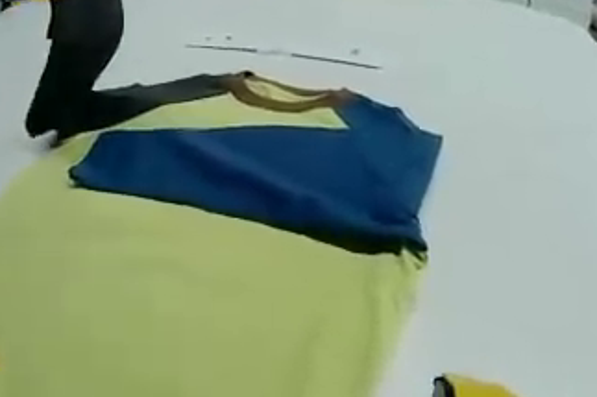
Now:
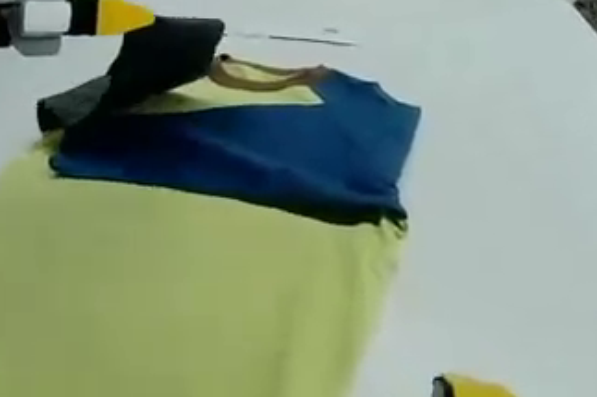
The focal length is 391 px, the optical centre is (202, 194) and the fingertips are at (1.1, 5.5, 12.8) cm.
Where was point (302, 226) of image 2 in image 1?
[323, 253]
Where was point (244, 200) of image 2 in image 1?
[267, 223]
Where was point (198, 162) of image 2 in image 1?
[221, 182]
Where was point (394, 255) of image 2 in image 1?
[413, 287]
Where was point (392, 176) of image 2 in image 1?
[414, 206]
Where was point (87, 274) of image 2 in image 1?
[106, 288]
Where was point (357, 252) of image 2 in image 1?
[378, 282]
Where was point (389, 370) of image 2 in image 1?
out of view
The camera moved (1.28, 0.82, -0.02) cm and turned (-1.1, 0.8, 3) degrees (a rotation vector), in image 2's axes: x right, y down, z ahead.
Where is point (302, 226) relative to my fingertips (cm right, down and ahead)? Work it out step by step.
In image 1: (323, 253)
Lens distortion: too large to triangulate
Depth by eye ≈ 24.1 cm
Right of the camera = (x - centre x) * depth / focal length = (302 - 202) * 24.1 / 391 = 6.2 cm
Down from the camera = (y - centre y) * depth / focal length = (226 - 194) * 24.1 / 391 = 2.0 cm
Offset = (right, down, depth) - fingertips = (6.2, 2.0, 24.1) - (1.1, 5.5, 12.8) = (5.1, -3.5, 11.3) cm
Between the fingers? no
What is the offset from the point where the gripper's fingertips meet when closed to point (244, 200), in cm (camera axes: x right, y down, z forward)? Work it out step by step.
In image 1: (267, 223)
Lens distortion: small
Without the rotation = (267, 223) rotated by (1.1, -0.8, -3) degrees = (263, 212)
Parallax in x = 263 - 244 = 19 px
Pixels from centre = 263 - 202 = 61 px
Depth = (focal length * move right - pixels from centre * move ahead) / parallax = (391 * 1.28 - 61 * (-0.02)) / 19 = (500.48 - (-1.22)) / 19 = 501.7 / 19 = 26.4 cm
Right of the camera = (x - centre x) * depth / focal length = (244 - 202) * 26.4 / 391 = 2.8 cm
Down from the camera = (y - centre y) * depth / focal length = (200 - 194) * 26.4 / 391 = 0.4 cm
Offset = (right, down, depth) - fingertips = (2.8, 0.4, 26.4) - (1.1, 5.5, 12.8) = (1.7, -5.1, 13.6) cm
Between the fingers? no
